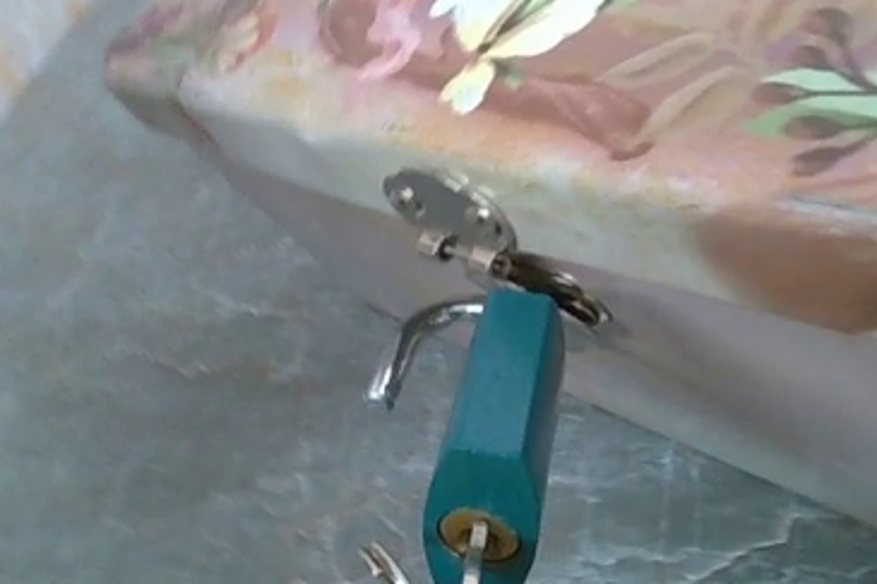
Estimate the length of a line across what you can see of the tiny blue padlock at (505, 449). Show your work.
Physical size ~ 1.1 cm
Endpoints: (445, 437), (549, 458)
Apparent size = sqrt((549 - 445)**2 + (458 - 437)**2) = 106 px
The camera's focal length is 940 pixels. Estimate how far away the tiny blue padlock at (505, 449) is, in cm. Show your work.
Depth = focal length * physical size / apparent size = 940 * 1.1 / 106 = 9.8 cm
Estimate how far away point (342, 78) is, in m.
0.130
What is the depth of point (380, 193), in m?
0.126
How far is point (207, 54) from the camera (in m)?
0.164
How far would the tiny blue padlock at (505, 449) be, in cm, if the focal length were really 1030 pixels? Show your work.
Depth = focal length * physical size / apparent size = 1030 * 1.1 / 106 = 10.7 cm
